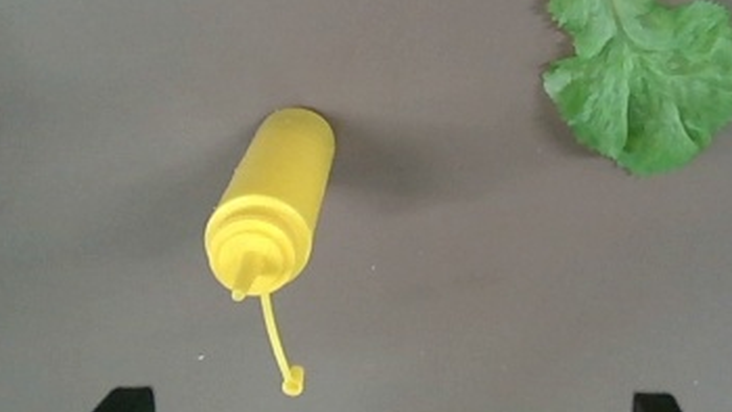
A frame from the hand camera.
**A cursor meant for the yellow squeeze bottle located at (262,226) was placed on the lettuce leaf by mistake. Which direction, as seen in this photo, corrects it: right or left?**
left

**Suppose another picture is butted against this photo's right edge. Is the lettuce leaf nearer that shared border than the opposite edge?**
yes

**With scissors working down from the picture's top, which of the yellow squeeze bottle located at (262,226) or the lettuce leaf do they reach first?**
the lettuce leaf

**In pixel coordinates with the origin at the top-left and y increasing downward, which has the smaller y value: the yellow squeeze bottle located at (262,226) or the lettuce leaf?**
the lettuce leaf

